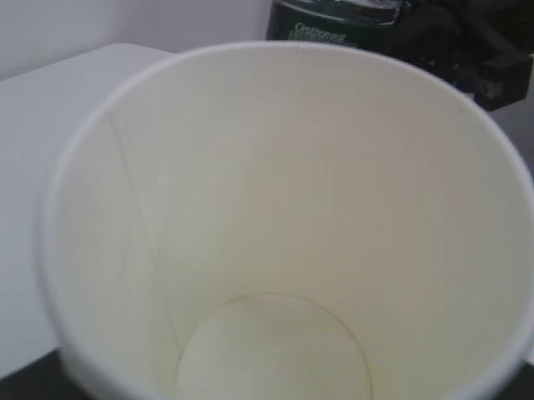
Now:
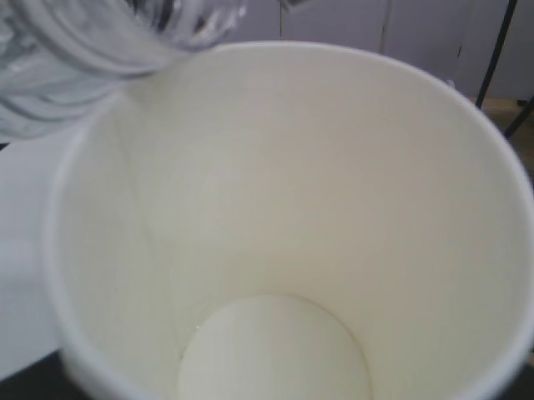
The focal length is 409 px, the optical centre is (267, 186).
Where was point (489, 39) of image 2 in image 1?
out of view
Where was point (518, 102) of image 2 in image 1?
out of view
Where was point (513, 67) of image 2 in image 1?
out of view
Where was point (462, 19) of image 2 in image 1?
out of view
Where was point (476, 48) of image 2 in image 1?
out of view
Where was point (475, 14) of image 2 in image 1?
out of view
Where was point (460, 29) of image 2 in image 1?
out of view
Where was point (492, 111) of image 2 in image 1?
out of view
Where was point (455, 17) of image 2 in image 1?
out of view
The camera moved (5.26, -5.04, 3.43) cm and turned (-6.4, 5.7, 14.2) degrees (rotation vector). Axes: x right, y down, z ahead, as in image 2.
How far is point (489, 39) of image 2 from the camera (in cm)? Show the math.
Same point in image 1: out of view, so can't triangulate
Estimated depth ≈ 172.2 cm
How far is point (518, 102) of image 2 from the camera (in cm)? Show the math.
Same point in image 1: out of view, so can't triangulate
Estimated depth ≈ 190.9 cm
